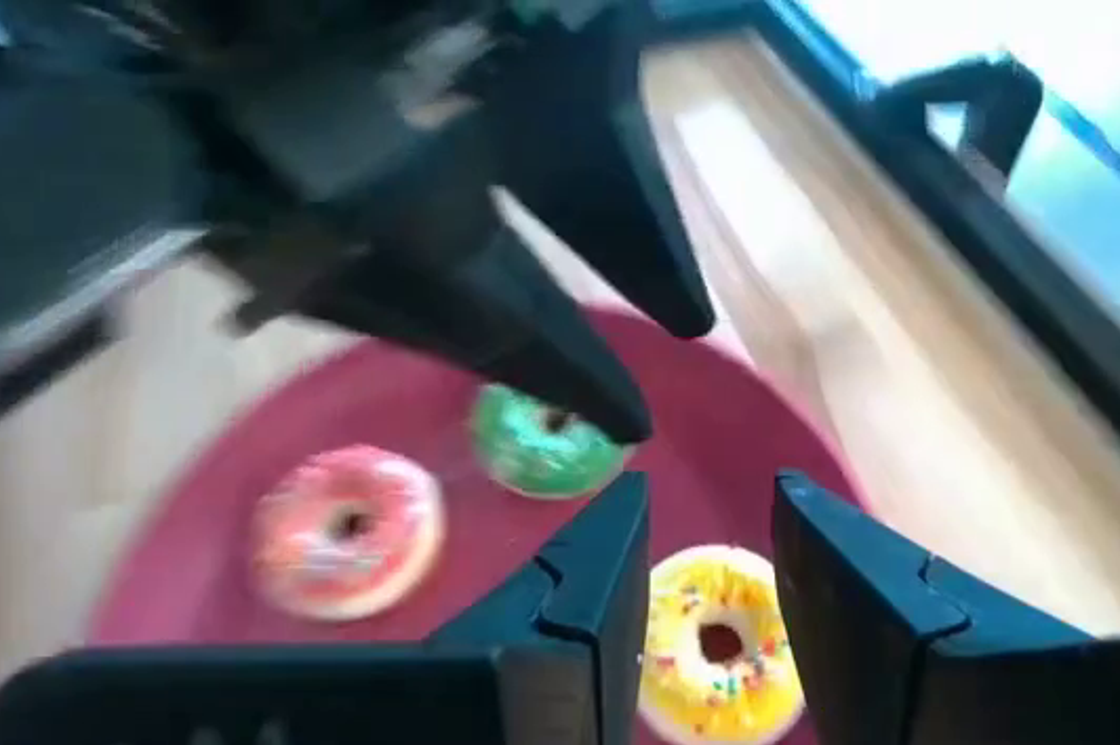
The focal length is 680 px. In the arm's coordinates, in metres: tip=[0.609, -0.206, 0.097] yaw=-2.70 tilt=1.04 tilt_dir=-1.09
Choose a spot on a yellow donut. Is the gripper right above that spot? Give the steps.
Yellow donut: pixel (721, 706)
Where the gripper would land: (708, 644)
Gap right in the image ≈ 0.003 m
Gap up in the image ≈ -0.015 m
Image right, in the arm's axes = (cos(yaw), sin(yaw)) = (cos(-2.70), sin(-2.70)) = (-0.904, -0.427)
Image up, in the arm's axes = (-sin(yaw), cos(yaw)) = (0.427, -0.904)
Move = gap right · image right + gap up · image up = 0.003 · (-0.904, -0.427) + (-0.015) · (0.427, -0.904) = (-0.009, 0.012) m
New position = tip + move = (0.609, -0.206) + (-0.009, 0.012) = (0.600, -0.194) m
Length of the move = √((-0.009)² + 0.012²) = 0.015 m
Lined up (within 0.02 m)? 0.015 < 0.02, so yes
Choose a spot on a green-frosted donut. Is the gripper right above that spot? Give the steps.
Green-frosted donut: pixel (548, 455)
Where the gripper would land: (708, 644)
Gap right in the image ≈ -0.042 m
Gap up in the image ≈ 0.049 m
Image right, in the arm's axes = (cos(yaw), sin(yaw)) = (cos(-2.70), sin(-2.70)) = (-0.904, -0.427)
Image up, in the arm's axes = (-sin(yaw), cos(yaw)) = (0.427, -0.904)
Move = gap right · image right + gap up · image up = -0.042 · (-0.904, -0.427) + 0.049 · (0.427, -0.904) = (0.059, -0.026) m
New position = tip + move = (0.609, -0.206) + (0.059, -0.026) = (0.668, -0.232) m
Length of the move = √(0.059² + (-0.026)²) = 0.064 m
Lined up (within 0.02 m)? 0.064 ≥ 0.02, so no
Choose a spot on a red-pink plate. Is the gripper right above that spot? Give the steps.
Red-pink plate: pixel (384, 398)
Where the gripper would land: (708, 644)
Gap right in the image ≈ -0.096 m
Gap up in the image ≈ 0.072 m
Image right, in the arm's axes = (cos(yaw), sin(yaw)) = (cos(-2.70), sin(-2.70)) = (-0.904, -0.427)
Image up, in the arm's axes = (-sin(yaw), cos(yaw)) = (0.427, -0.904)
Move = gap right · image right + gap up · image up = -0.096 · (-0.904, -0.427) + 0.072 · (0.427, -0.904) = (0.118, -0.024) m
New position = tip + move = (0.609, -0.206) + (0.118, -0.024) = (0.727, -0.230) m
Length of the move = √(0.118² + (-0.024)²) = 0.120 m
Lined up (within 0.02 m)? 0.120 ≥ 0.02, so no
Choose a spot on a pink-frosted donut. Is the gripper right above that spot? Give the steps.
Pink-frosted donut: pixel (348, 529)
Where the gripper would land: (708, 644)
Gap right in the image ≈ -0.097 m
Gap up in the image ≈ 0.031 m
Image right, in the arm's axes = (cos(yaw), sin(yaw)) = (cos(-2.70), sin(-2.70)) = (-0.904, -0.427)
Image up, in the arm's axes = (-sin(yaw), cos(yaw)) = (0.427, -0.904)
Move = gap right · image right + gap up · image up = -0.097 · (-0.904, -0.427) + 0.031 · (0.427, -0.904) = (0.101, 0.013) m
New position = tip + move = (0.609, -0.206) + (0.101, 0.013) = (0.710, -0.193) m
Length of the move = √(0.101² + 0.013²) = 0.102 m
Lined up (within 0.02 m)? 0.102 ≥ 0.02, so no
